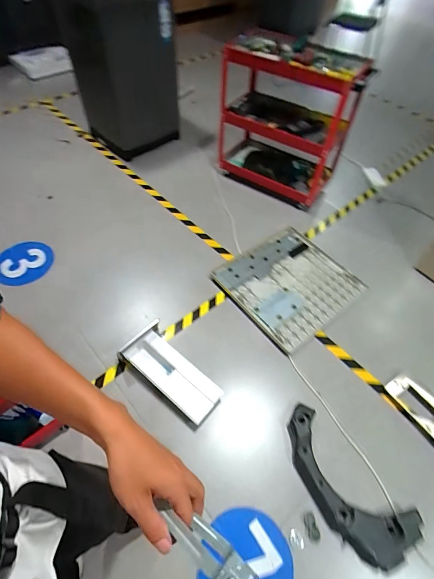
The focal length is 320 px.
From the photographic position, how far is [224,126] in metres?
1.761

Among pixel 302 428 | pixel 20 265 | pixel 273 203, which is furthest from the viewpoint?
pixel 273 203

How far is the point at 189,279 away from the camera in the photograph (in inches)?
64.90

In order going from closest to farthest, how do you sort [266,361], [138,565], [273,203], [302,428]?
[138,565], [302,428], [266,361], [273,203]

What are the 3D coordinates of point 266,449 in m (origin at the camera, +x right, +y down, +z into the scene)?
(0.177, 0.575, 1.151)

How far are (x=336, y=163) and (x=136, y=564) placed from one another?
2105 mm

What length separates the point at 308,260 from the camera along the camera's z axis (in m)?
1.650

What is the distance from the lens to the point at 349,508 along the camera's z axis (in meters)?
1.018

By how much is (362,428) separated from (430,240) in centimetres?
101.0

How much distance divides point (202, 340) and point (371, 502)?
32.08 inches

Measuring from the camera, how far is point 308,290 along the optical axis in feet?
5.099

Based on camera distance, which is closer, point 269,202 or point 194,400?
point 194,400

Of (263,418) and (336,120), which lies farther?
(336,120)

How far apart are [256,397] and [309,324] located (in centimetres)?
41.6

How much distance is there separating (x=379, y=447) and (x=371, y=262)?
874 mm

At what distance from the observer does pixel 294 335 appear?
1397 millimetres

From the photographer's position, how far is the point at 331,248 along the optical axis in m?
1.724

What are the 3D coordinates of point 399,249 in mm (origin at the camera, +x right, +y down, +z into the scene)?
(905, -200, 1589)

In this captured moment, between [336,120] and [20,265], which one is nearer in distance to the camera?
[336,120]

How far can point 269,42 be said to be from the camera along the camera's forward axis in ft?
4.941

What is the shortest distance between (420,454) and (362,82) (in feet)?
4.924

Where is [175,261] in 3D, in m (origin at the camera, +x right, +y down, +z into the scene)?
(-0.224, -0.151, 1.745)

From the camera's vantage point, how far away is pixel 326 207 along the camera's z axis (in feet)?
6.492
